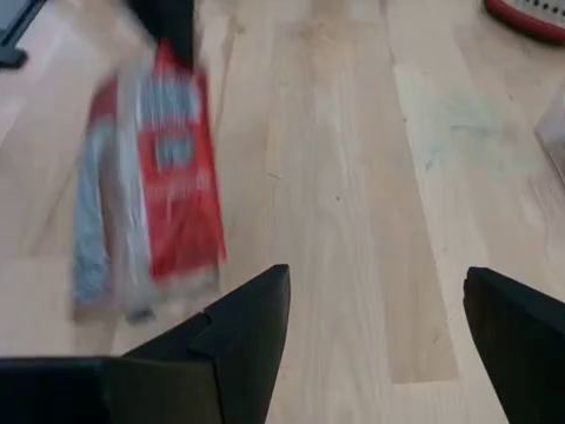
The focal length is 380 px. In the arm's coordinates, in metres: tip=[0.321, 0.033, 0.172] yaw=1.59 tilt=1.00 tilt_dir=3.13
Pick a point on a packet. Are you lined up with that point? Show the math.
Packet: at (148, 177)
Going straight down, the gripper lands at: (343, 401)
Gap right in the picture ~ -0.104 m
Gap up in the picture ~ 0.078 m
Picture right, in the arm's axes = (cos(yaw), sin(yaw)) = (cos(1.59), sin(1.59)) = (-0.019, 1.000)
Picture up, in the arm's axes = (-sin(yaw), cos(yaw)) = (-1.000, -0.019)
Move = gap right * picture right + gap up * picture up = -0.104 * (-0.019, 1.000) + 0.078 * (-1.000, -0.019) = (-0.076, -0.105) m
Goal = tip + move = (0.321, 0.033) + (-0.076, -0.105) = (0.245, -0.072) m
Distance to move = sqrt((-0.076)**2 + (-0.105)**2) = 0.130 m
Lined up (within 0.02 m)? 0.130 >= 0.02, so no
